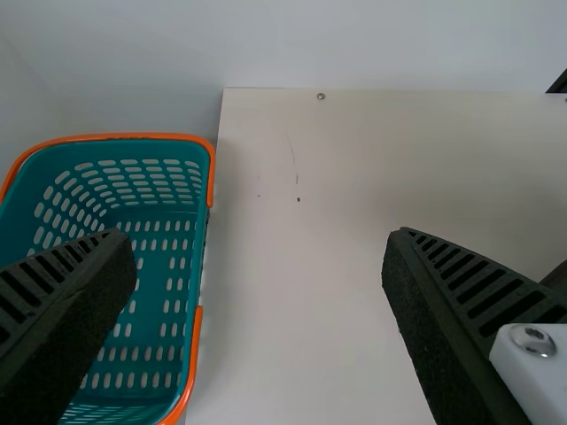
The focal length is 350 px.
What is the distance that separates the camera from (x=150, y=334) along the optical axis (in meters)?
0.509

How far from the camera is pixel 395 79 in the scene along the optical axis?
58.3 centimetres

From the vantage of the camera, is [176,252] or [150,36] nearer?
[150,36]

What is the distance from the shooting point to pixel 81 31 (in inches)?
19.98

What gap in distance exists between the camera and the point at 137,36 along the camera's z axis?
20.22 inches

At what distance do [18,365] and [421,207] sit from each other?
0.496 m

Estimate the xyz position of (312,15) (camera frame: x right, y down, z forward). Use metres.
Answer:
(0.041, -0.272, 0.487)

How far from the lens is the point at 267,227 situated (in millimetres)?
476

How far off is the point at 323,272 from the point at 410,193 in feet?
0.585

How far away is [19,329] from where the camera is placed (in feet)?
0.230

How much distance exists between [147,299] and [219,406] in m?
0.238

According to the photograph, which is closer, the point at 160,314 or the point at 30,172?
the point at 30,172

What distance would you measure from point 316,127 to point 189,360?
38.6 cm

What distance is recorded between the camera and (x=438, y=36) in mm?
515

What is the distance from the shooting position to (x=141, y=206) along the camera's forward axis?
2.041 ft

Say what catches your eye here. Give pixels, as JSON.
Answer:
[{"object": "teal basket", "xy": [191, 253]}]

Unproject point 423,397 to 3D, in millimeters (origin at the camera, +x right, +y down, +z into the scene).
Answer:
(156, 212, 383)
